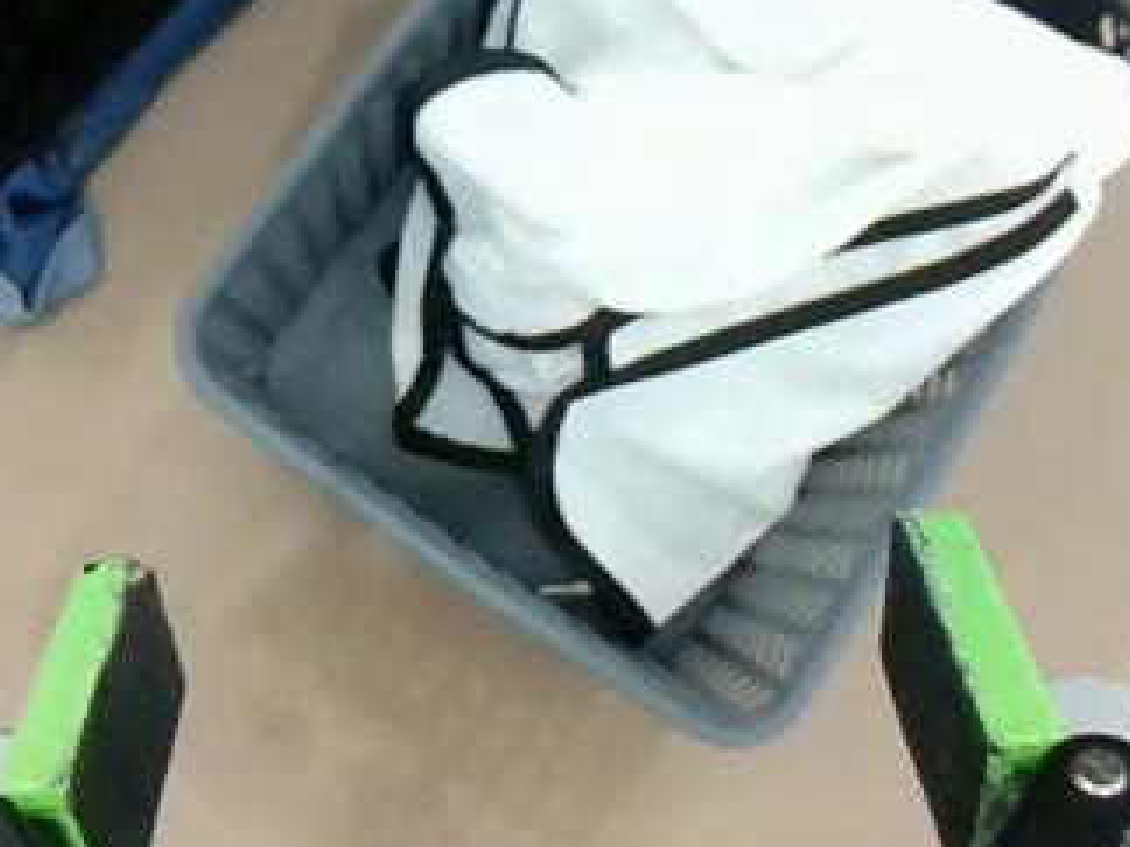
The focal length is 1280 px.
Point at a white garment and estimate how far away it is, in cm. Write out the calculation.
Pixel: (732, 75)
Opposite edges: (480, 55), (926, 377)
Size in the image = √((926 - 480)² + (377 - 55)²) = 550 px
Actual size ≈ 18.1 cm
Depth = focal length · actual size / size in the image = 1280 · 18.1 / 550 = 42.1 cm
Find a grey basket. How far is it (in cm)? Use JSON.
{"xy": [746, 666], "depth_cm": 41.1}
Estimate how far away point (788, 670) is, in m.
0.380
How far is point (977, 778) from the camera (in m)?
0.102
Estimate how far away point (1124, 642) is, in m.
0.514
